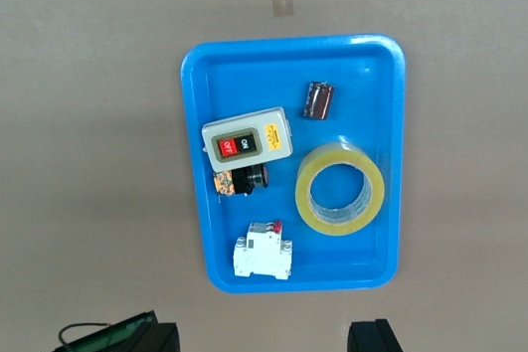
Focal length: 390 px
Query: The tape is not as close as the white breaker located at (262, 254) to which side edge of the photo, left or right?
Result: left
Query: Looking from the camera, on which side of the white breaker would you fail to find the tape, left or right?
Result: left
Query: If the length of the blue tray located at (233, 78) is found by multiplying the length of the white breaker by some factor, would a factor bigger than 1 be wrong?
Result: no
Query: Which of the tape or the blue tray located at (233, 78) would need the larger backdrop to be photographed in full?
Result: the blue tray
